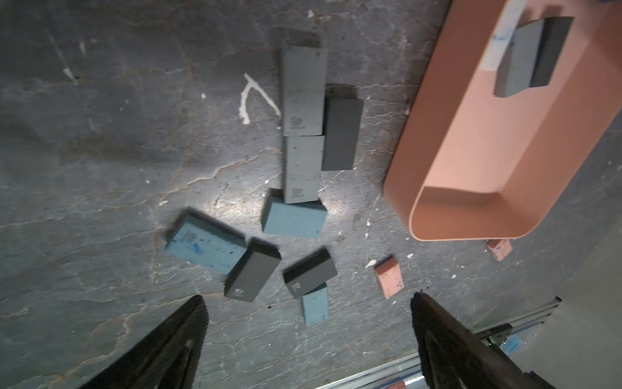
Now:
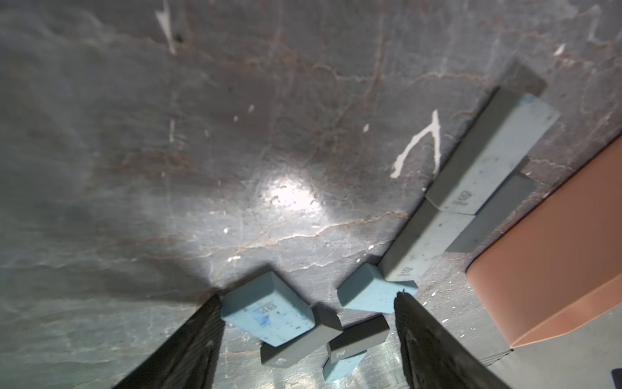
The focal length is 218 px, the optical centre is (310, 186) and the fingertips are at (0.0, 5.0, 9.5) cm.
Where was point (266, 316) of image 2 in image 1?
[195, 244]
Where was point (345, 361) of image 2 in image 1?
[309, 298]
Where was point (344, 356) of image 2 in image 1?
[303, 290]
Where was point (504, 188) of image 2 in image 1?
[331, 110]
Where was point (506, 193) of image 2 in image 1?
[336, 113]
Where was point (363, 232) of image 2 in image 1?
[251, 170]
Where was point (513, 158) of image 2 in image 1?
[315, 86]
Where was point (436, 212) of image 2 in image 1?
[286, 138]
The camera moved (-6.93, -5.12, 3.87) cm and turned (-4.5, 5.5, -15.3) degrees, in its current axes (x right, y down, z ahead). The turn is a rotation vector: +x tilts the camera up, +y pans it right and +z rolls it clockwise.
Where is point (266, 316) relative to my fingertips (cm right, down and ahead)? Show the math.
Same point in image 1: (195, 244)
Lens distortion: small
Corrected for the turn = (195, 244) rotated by (4.5, -5.5, 15.3) degrees = (159, 193)
Disparity in y = 193 - 316 = -123 px
Pixels from centre = 193 - 186 = 7 px
Depth = (focal length · move down - pixels from centre · move ahead) / disparity = (218 · (-5.12) - 7 · 3.87) / (-123) = (-1116.16 - 27.09) / (-123) = -1143.25 / (-123) = 9.3 cm
Right of the camera ≈ -1.9 cm
Down from the camera ≈ 5.2 cm
From the fingertips = (right, down, depth) - fingertips = (-1.9, 5.2, 9.3) - (0.0, 5.0, 9.5) = (-1.9, 0.2, -0.2) cm
Between the fingers? yes
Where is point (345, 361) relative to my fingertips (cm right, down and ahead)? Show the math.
Same point in image 1: (309, 298)
Lens distortion: small
Corrected for the turn = (309, 298) rotated by (4.5, -5.5, 15.3) degrees = (262, 272)
Disparity in y = 272 - 361 = -89 px
Pixels from centre = 272 - 186 = 86 px
Depth = (focal length · move down - pixels from centre · move ahead) / disparity = (218 · (-5.12) - 86 · 3.87) / (-89) = (-1116.16 - 332.82) / (-89) = -1448.98 / (-89) = 16.3 cm
Right of the camera ≈ 2.6 cm
Down from the camera ≈ 12.3 cm
From the fingertips = (right, down, depth) - fingertips = (2.6, 12.3, 16.3) - (0.0, 5.0, 9.5) = (2.6, 7.3, 6.8) cm
Between the fingers? no
